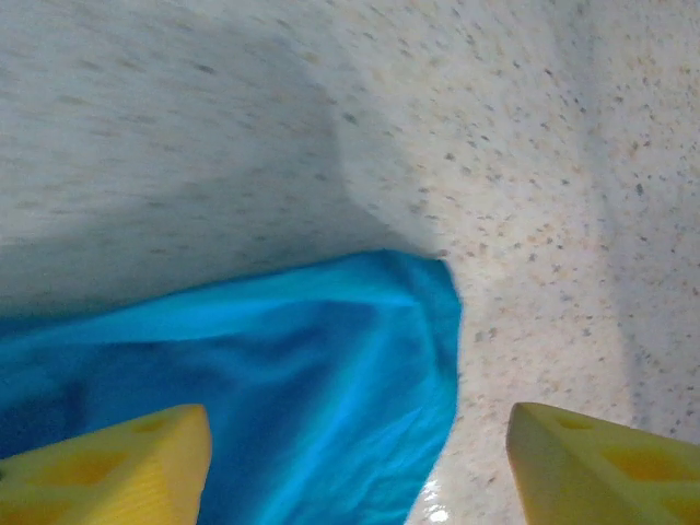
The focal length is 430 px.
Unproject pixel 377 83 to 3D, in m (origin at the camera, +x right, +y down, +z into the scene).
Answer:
(0.011, -0.074, 0.172)

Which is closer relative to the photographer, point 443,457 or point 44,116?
point 44,116

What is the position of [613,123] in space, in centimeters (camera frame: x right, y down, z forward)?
(11.7, -6.5, 19.0)

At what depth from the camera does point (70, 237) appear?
15.5 cm

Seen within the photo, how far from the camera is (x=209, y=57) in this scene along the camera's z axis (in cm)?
16.1

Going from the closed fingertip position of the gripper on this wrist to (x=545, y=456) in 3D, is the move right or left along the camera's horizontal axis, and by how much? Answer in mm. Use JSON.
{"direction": "right", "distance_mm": 34}

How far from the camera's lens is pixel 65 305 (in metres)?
0.15

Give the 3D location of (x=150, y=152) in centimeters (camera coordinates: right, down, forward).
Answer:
(-7.5, -4.3, 15.8)

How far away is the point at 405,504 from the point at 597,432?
12.4 cm

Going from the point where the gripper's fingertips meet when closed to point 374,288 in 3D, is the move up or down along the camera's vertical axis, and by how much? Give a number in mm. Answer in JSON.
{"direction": "up", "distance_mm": 27}

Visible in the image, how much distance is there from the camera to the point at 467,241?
18.0 centimetres

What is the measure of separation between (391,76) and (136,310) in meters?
0.13

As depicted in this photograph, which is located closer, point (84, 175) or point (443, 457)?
point (84, 175)

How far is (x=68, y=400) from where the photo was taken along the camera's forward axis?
0.484 feet

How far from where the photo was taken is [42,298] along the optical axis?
0.504 ft

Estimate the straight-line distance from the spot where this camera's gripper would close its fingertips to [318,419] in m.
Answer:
0.07

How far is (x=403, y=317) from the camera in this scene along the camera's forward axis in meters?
0.16

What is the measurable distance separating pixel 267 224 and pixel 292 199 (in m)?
0.01

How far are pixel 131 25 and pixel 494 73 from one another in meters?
0.14

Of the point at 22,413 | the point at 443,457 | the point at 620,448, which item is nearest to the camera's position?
the point at 620,448

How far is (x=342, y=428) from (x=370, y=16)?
0.16m

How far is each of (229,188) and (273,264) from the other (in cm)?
3.3

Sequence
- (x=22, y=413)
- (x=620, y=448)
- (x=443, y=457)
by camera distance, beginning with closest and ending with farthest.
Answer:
(x=620, y=448) < (x=22, y=413) < (x=443, y=457)

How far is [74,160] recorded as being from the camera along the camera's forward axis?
15.4 centimetres

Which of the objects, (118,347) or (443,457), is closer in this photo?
(118,347)

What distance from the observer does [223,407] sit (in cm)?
15.8

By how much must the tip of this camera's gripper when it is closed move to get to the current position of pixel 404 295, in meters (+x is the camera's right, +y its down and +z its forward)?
(0.018, -0.024, 0.067)
